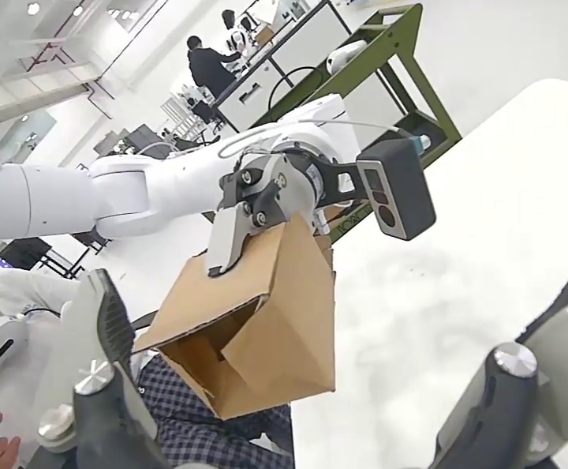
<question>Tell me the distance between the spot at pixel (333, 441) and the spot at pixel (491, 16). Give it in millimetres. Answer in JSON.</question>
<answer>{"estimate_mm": 2764}</answer>
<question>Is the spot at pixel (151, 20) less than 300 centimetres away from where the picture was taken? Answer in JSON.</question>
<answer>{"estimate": false}</answer>
